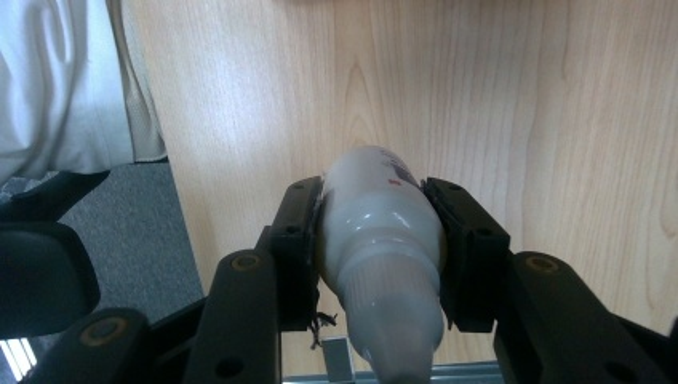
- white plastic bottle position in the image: [379, 240]
